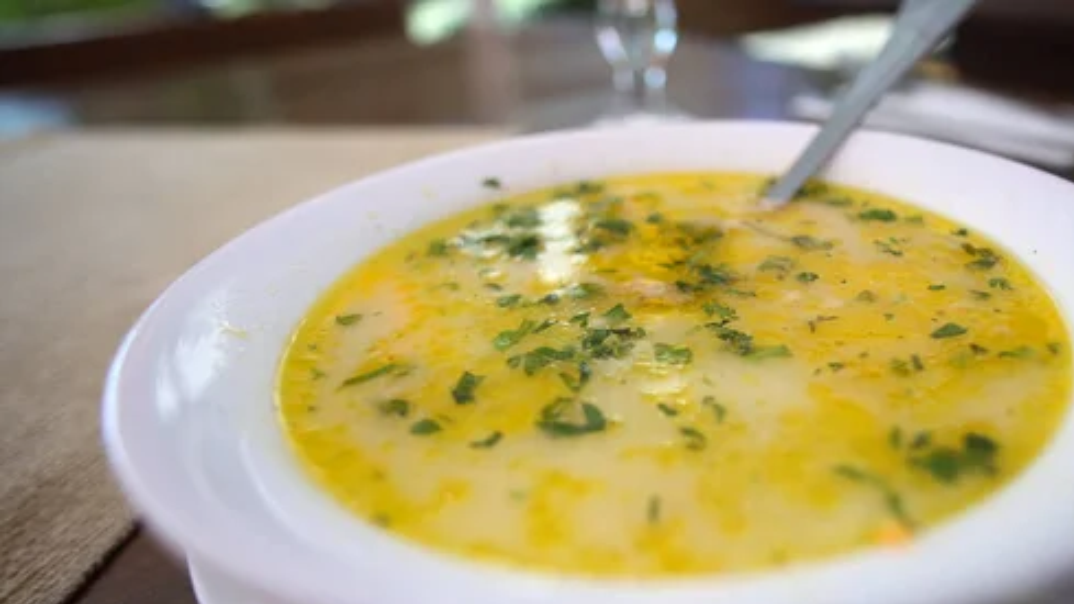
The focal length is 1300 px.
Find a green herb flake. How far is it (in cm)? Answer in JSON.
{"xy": [960, 460], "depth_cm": 26.4}
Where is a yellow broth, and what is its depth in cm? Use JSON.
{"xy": [673, 378], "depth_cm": 30.1}
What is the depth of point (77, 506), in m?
0.336
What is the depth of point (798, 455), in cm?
26.9
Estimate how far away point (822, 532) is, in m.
0.246
